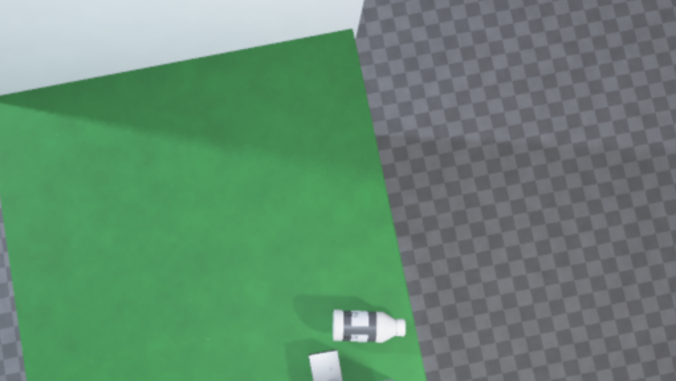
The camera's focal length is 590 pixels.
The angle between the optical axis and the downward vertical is 11 degrees.
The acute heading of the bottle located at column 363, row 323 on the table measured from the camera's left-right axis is 1 degree.
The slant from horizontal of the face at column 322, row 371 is 2 degrees.
